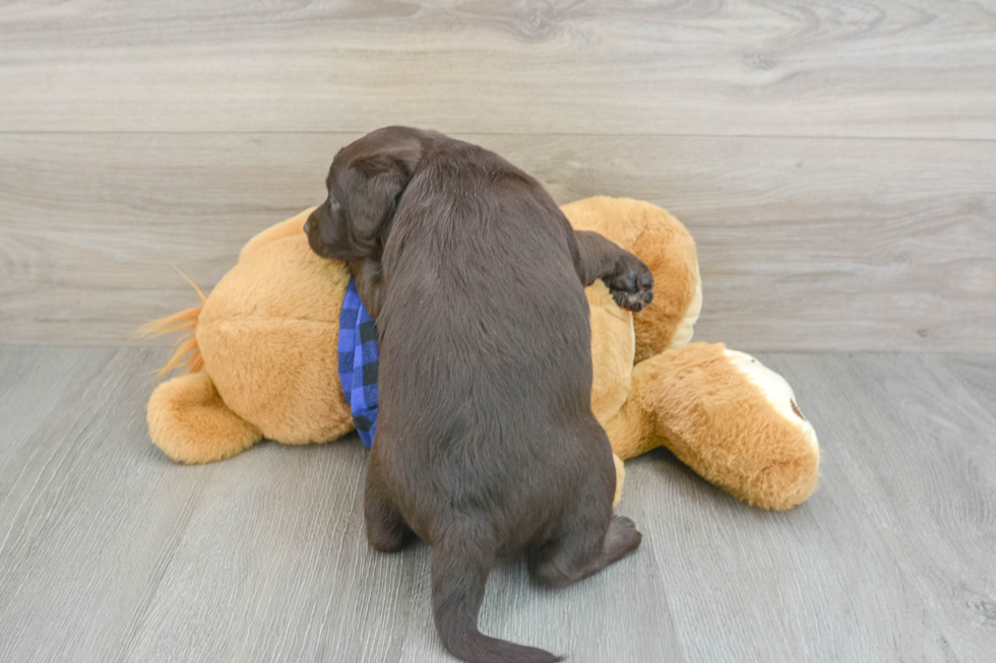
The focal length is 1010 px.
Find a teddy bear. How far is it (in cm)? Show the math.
Position in the image: (630, 353)
Endpoints: (147, 333), (788, 384)
Size in pixels = sqrt((788 - 147)^2 + (384 - 333)^2) = 643 px
Physical size ≈ 45.0 cm
Depth = focal length * physical size / size in pixels = 1010 * 45.0 / 643 = 70.7 cm
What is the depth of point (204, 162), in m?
0.80
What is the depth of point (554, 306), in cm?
58.8
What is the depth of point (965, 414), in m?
0.79
